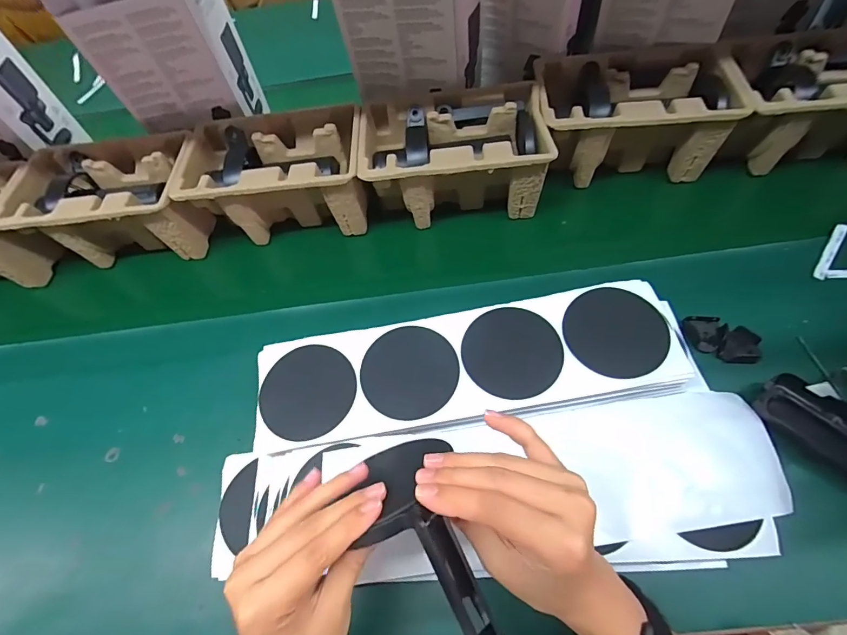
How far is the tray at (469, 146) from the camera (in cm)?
53.3
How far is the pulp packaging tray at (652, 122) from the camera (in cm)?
53.9
